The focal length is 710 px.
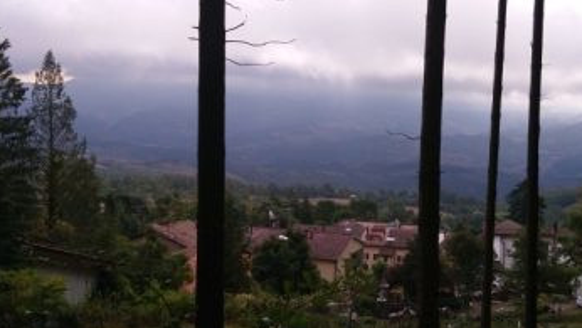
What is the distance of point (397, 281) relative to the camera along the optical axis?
109 ft

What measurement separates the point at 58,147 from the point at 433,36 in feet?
133

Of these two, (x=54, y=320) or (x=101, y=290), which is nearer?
(x=54, y=320)

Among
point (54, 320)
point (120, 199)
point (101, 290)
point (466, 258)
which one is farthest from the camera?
point (120, 199)

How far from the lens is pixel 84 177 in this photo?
47328 millimetres

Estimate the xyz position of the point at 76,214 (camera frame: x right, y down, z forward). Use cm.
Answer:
(-1364, 326, 4639)

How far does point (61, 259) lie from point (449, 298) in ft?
58.3

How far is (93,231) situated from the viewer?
4272cm

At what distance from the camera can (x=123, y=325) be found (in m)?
24.9

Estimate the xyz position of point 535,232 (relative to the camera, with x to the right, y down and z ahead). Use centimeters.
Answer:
(461, 130, 1319)

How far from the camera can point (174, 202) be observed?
195 ft

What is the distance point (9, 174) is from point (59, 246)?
7.58m

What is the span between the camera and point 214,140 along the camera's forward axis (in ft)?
26.9

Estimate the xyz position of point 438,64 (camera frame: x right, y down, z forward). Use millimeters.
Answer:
(2189, -1464, 10538)

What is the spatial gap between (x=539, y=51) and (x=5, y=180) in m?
23.5

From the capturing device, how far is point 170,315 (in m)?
3.16

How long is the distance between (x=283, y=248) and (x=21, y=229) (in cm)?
1181

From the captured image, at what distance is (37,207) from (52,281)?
3381 cm

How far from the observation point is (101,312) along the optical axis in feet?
77.1

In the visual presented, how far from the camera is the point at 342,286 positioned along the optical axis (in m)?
3.32

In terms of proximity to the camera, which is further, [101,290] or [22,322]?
[101,290]

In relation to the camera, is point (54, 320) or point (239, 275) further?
point (239, 275)

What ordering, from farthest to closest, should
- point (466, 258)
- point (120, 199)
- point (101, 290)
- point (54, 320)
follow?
point (120, 199) → point (466, 258) → point (101, 290) → point (54, 320)
